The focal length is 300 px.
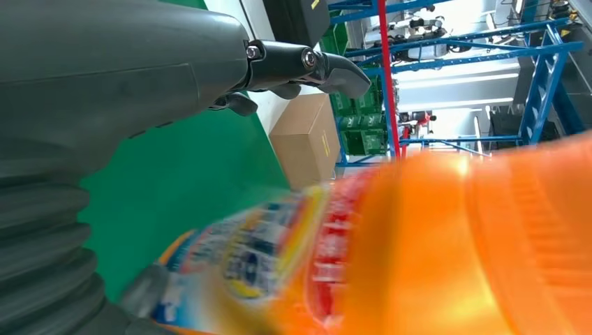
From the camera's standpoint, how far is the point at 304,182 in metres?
0.885

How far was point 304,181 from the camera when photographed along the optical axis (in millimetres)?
883
